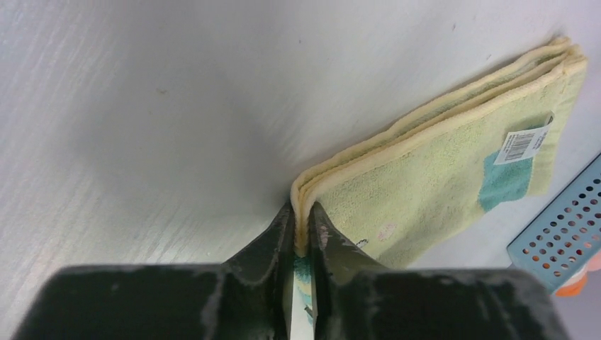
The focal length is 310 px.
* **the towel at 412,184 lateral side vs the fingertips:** right
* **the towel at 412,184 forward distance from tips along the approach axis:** 1 inch
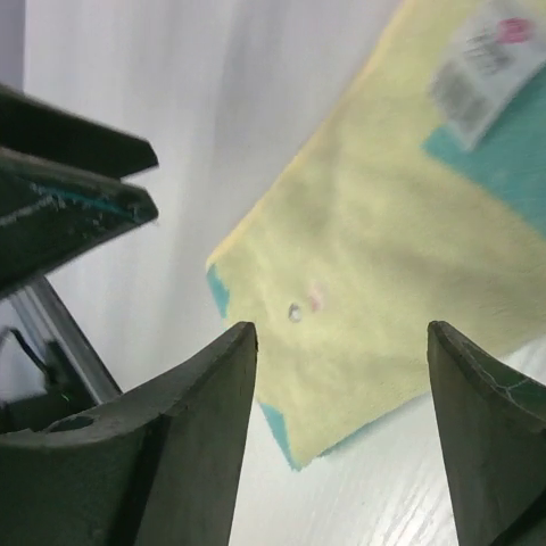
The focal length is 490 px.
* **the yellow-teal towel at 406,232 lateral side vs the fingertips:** right
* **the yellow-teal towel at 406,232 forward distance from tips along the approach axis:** 2 inches
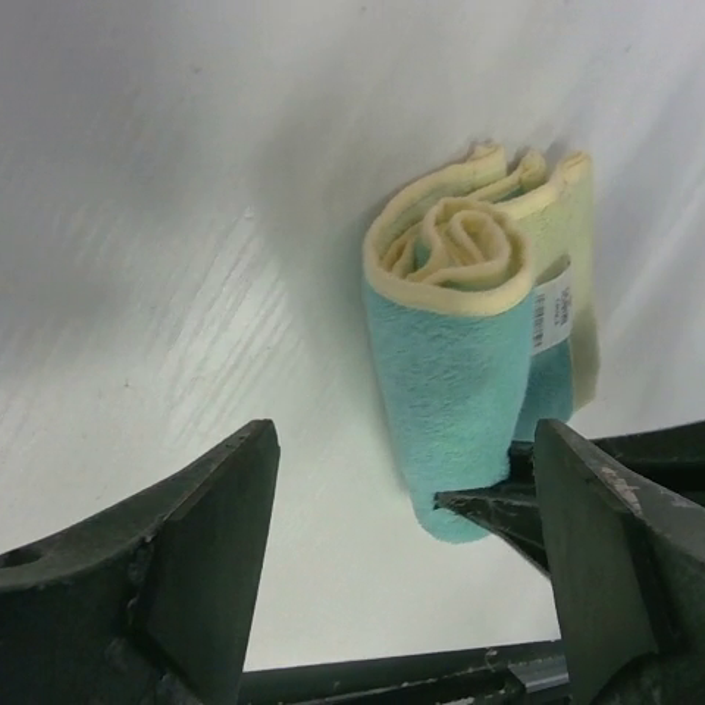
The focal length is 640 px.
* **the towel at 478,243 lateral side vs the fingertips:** right
